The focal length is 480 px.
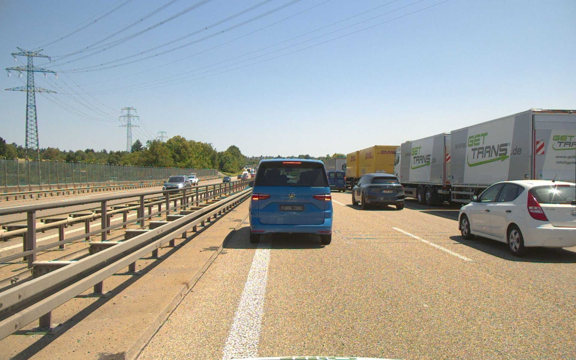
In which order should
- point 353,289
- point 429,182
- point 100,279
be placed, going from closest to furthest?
point 100,279, point 353,289, point 429,182

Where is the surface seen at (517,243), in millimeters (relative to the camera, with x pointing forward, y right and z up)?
(9727, 4522, -1271)

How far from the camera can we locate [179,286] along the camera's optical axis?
6399 millimetres

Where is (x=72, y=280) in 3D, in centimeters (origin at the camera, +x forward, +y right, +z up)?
(425, -193, -87)

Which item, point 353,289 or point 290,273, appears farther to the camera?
point 290,273

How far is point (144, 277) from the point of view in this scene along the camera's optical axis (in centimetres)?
690

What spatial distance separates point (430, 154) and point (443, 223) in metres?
10.5

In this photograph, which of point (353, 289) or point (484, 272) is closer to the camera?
point (353, 289)

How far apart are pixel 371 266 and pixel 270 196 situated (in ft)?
9.52

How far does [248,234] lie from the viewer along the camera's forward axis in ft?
42.0

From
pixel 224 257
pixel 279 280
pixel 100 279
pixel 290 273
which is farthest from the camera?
pixel 224 257

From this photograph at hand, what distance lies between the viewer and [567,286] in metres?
6.99

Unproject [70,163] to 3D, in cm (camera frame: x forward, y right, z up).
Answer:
(5609, -2576, 153)

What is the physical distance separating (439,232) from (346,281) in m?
7.25

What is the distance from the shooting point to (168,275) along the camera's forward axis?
23.1 feet

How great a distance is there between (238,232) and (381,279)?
20.7 ft

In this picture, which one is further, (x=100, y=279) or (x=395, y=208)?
(x=395, y=208)

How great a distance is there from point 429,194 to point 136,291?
22.4 m

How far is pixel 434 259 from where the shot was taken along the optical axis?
9.12 metres

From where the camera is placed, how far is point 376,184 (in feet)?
74.6

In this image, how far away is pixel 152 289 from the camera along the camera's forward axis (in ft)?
20.7

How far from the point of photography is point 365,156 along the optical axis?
151ft

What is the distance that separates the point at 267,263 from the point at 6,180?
1635 inches
